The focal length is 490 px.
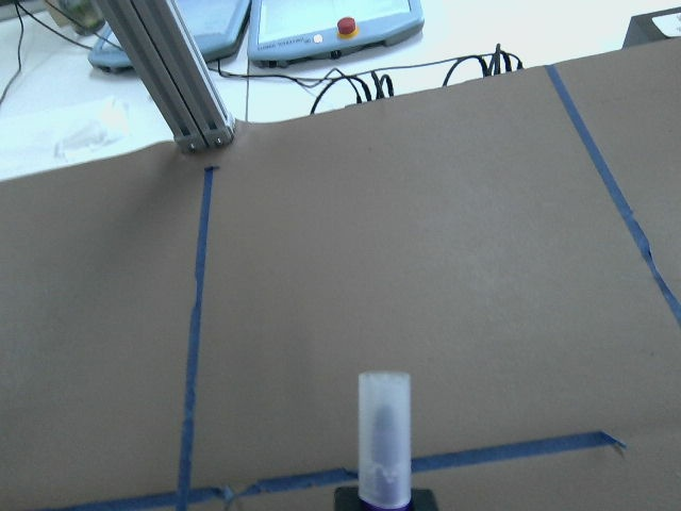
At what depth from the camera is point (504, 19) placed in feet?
2.617

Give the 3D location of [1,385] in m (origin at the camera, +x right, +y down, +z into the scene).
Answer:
(-0.315, 0.122, 0.454)

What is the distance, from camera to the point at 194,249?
50.5 centimetres

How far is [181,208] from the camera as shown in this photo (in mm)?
542

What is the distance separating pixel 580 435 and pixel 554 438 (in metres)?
0.017

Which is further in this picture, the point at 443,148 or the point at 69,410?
the point at 443,148

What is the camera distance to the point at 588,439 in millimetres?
341

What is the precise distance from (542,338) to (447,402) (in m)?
0.092

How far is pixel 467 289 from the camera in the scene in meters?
0.423

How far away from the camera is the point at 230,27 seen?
87.3 centimetres

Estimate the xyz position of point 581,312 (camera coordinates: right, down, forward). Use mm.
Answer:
(191, 47, 393)

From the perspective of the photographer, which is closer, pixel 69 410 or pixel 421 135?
pixel 69 410

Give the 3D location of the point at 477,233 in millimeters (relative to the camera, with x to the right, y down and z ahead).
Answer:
(125, -19, 453)

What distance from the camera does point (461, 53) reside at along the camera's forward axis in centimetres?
77.0

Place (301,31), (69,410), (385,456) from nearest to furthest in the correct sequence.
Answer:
(385,456), (69,410), (301,31)

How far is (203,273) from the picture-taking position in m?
0.486

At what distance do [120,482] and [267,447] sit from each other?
119mm

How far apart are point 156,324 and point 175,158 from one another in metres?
0.222

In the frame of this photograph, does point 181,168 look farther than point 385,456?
Yes

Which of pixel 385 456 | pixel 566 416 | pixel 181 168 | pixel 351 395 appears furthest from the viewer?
pixel 181 168

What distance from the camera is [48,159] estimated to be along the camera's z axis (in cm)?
80.8

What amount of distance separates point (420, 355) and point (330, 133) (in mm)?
288

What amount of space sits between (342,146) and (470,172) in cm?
14.6
